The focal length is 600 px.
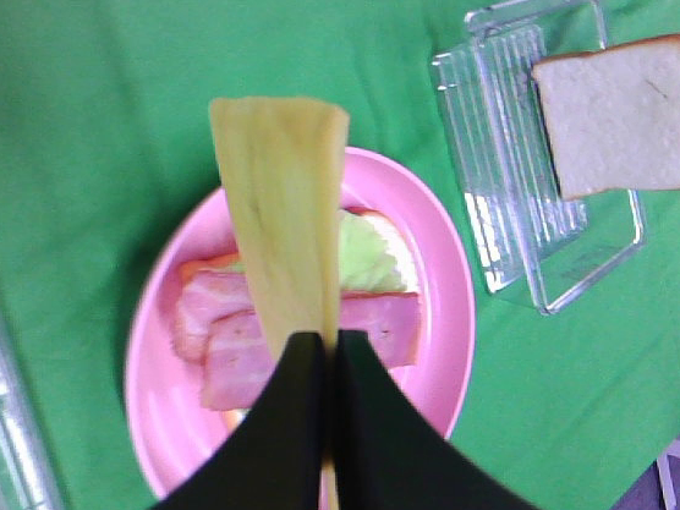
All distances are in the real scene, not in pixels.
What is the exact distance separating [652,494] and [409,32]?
2.032 meters

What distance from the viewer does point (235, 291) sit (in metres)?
0.275

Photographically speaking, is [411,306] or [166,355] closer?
[166,355]

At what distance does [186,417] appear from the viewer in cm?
29.3

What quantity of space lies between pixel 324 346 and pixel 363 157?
0.217 metres

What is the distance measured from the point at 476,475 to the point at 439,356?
12.35 inches

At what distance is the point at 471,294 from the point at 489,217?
0.077 meters

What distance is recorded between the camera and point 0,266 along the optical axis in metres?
0.248

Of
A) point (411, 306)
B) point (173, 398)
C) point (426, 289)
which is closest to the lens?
point (173, 398)

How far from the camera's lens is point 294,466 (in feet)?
0.245

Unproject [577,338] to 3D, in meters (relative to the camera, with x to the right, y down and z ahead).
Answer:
(0.190, 0.066, 0.499)

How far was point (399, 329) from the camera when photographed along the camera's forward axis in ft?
1.097

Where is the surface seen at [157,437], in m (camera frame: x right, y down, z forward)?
(-0.081, 0.080, 0.273)

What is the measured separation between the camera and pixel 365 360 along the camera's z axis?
4.09 inches

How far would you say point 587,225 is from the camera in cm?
49.4

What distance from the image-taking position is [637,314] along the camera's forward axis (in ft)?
1.811

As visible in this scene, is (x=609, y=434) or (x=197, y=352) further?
(x=609, y=434)

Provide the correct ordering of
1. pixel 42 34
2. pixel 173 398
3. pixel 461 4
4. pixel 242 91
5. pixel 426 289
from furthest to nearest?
pixel 461 4 → pixel 426 289 → pixel 242 91 → pixel 173 398 → pixel 42 34

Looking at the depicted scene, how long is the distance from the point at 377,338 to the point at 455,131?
157 millimetres

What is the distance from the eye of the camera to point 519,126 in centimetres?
44.4

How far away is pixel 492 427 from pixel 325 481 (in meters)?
0.350

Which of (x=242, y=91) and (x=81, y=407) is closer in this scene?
(x=81, y=407)

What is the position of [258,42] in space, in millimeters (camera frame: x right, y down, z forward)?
(-43, -113, 314)
